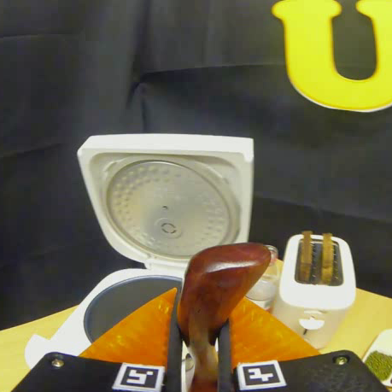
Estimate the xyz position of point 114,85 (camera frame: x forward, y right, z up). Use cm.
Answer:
(86.5, -29.1, 43.9)

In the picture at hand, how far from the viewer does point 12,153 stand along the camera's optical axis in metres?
0.746

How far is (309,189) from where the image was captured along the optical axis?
0.629m

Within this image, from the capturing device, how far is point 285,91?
0.582 m

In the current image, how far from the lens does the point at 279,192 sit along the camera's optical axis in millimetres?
682

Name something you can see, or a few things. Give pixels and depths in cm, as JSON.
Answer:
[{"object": "white toaster", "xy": [314, 282], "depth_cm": 38.3}, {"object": "spoon", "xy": [215, 282], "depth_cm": 8.7}]

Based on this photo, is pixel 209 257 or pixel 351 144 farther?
pixel 351 144

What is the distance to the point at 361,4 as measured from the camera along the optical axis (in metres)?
0.370

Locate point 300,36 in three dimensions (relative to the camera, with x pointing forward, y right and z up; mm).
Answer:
(495, 241, 409)

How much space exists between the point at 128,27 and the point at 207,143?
0.816 metres

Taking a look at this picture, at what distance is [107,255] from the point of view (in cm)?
116.1

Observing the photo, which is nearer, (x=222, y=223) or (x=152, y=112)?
(x=222, y=223)

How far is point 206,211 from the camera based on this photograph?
14.10 inches

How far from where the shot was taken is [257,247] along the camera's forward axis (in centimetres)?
9.5

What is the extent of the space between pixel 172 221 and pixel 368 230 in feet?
1.580

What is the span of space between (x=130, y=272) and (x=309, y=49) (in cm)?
63.5

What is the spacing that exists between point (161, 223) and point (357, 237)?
0.486 metres

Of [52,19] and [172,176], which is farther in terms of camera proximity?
[52,19]
